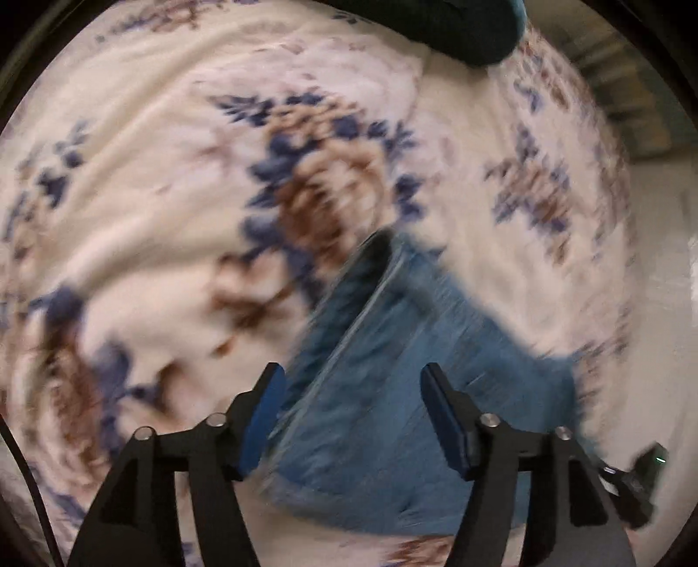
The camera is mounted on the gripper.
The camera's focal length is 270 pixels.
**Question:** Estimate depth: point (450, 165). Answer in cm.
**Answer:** 23.1

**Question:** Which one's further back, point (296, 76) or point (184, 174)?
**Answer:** point (296, 76)

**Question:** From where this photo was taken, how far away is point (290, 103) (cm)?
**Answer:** 17.2

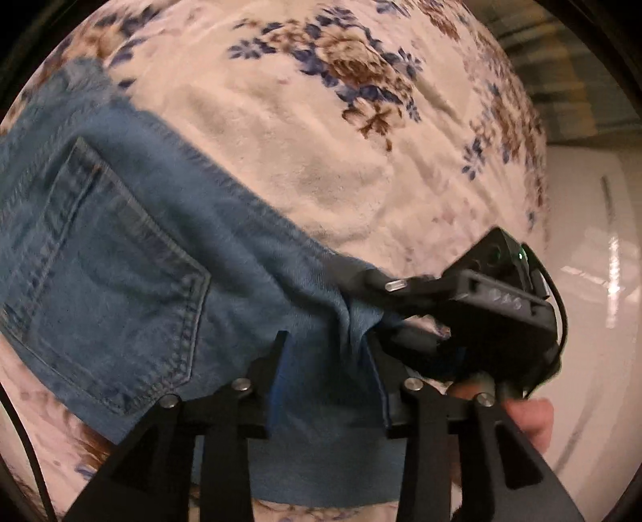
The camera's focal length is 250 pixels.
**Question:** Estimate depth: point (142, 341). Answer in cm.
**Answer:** 12.0

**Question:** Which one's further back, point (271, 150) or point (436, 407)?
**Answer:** point (271, 150)

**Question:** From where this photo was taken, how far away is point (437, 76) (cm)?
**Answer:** 25.7

